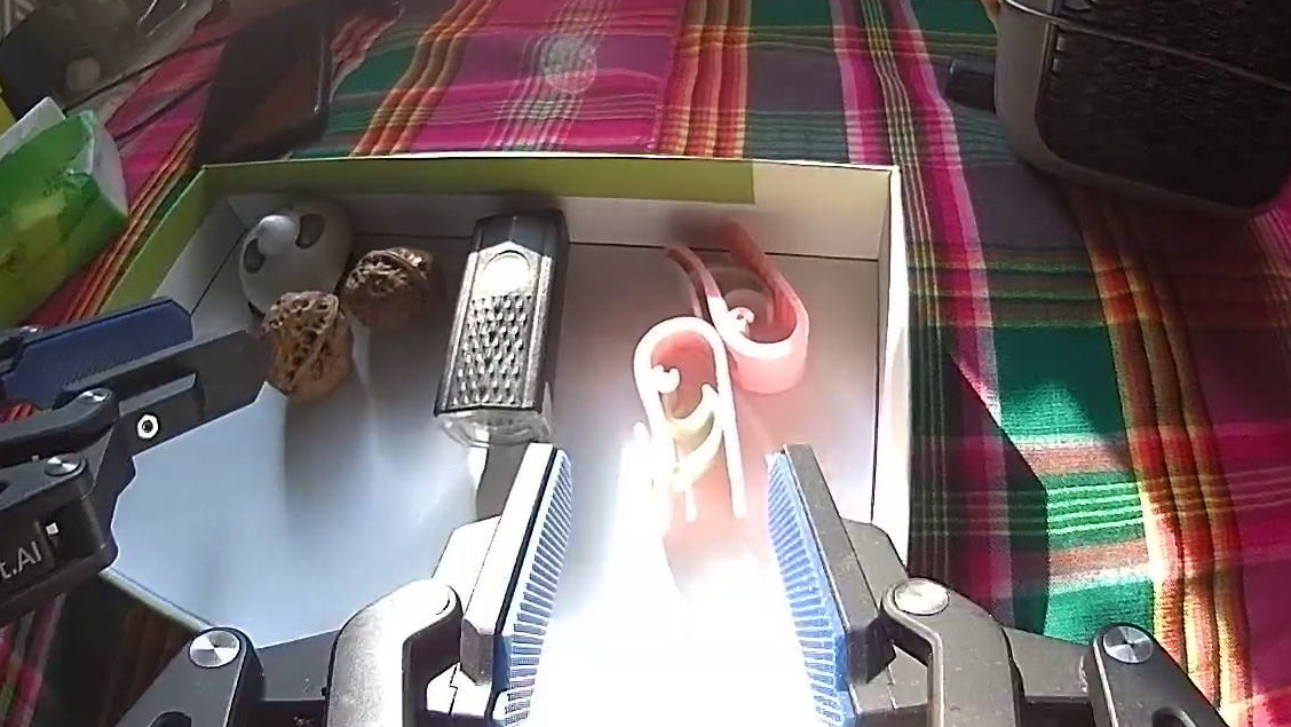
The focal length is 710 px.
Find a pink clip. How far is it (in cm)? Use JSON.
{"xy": [759, 318], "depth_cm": 17.0}
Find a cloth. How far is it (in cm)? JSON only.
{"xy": [1249, 442], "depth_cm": 14.0}
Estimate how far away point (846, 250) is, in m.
0.193
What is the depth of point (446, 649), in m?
0.075
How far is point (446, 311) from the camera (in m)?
0.204
